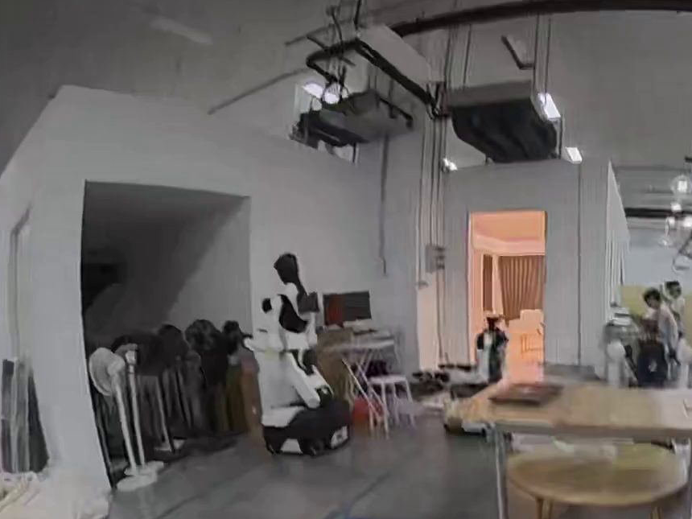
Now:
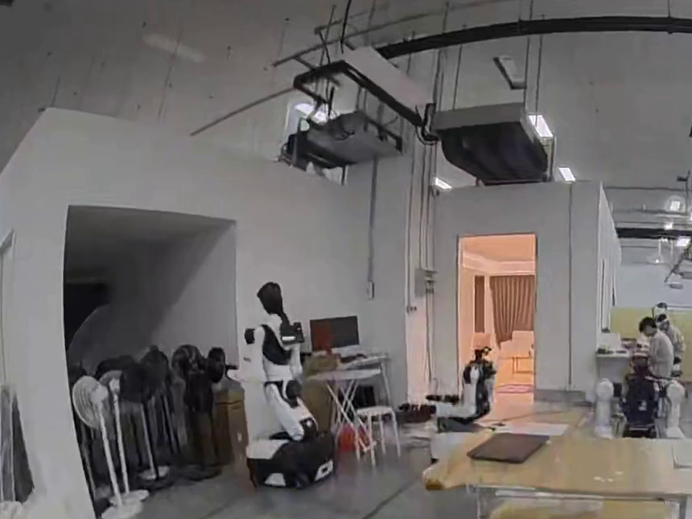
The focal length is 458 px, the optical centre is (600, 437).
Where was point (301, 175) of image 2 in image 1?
[313, 154]
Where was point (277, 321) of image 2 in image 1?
[293, 291]
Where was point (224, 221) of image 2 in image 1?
[239, 198]
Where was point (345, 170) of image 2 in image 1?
[356, 148]
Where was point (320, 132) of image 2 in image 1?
[332, 111]
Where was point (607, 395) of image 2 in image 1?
[617, 357]
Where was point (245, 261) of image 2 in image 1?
[258, 238]
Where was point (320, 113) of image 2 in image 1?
[332, 93]
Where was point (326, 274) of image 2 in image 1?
[338, 251]
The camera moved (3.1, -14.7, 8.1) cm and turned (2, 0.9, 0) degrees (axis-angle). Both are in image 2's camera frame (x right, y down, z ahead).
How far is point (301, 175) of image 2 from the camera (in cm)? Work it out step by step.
In image 1: (313, 154)
Lens distortion: too large to triangulate
Depth ≈ 401.9 cm
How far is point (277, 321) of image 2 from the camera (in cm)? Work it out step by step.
In image 1: (293, 291)
Lens distortion: too large to triangulate
Depth ≈ 282.3 cm
